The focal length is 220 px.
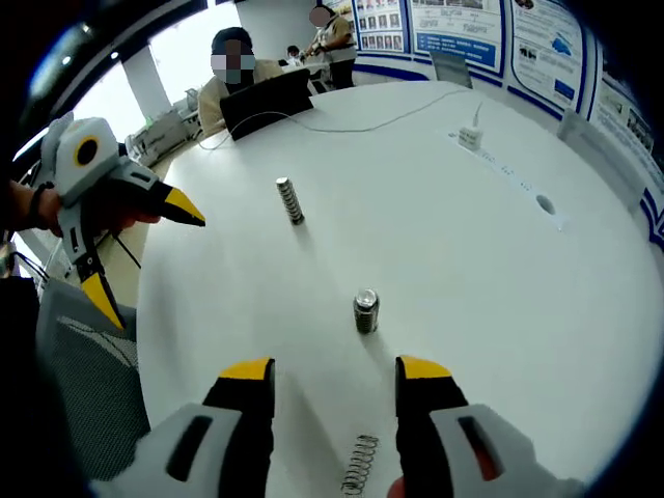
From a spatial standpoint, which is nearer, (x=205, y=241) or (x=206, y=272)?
(x=206, y=272)

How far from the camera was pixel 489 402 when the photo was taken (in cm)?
11.0

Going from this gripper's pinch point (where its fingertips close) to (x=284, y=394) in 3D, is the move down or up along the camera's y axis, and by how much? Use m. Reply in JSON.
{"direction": "down", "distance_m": 0.045}

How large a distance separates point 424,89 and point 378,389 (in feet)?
2.720

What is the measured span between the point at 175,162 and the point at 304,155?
0.466 meters

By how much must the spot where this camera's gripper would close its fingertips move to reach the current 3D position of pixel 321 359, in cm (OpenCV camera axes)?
(-1.6, 1.7, 3.0)

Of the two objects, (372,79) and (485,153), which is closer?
(485,153)

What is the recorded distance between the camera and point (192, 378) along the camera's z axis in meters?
0.151

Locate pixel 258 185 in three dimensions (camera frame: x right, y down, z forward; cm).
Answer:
(-11.5, -10.7, 29.8)

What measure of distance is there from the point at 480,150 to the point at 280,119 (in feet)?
1.522

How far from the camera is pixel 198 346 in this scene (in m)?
0.170

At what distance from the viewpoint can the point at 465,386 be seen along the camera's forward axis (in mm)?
124

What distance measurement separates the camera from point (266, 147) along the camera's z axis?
373 millimetres

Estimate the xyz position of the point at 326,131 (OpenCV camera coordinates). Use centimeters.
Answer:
(-2.0, -24.5, 37.4)

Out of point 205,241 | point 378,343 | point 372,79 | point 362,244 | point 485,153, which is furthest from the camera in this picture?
point 372,79

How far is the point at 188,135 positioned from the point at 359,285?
179.16 inches

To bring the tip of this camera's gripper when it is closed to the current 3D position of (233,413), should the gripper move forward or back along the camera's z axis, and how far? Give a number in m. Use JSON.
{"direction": "back", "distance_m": 0.069}

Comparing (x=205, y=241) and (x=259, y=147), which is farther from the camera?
(x=259, y=147)

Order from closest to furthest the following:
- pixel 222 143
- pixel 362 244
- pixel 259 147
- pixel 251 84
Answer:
1. pixel 362 244
2. pixel 259 147
3. pixel 222 143
4. pixel 251 84

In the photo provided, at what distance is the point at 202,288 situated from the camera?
0.207m

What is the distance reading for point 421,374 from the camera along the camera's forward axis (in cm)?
8.4

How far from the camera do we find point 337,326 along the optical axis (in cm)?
16.9

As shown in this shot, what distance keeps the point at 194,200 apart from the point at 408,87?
2.427 feet

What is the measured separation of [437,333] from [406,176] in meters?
0.199

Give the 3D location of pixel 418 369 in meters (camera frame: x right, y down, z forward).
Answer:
(0.038, 0.053, 0.087)

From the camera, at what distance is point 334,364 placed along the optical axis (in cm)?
15.2

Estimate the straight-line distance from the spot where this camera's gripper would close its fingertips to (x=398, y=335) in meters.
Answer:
0.055
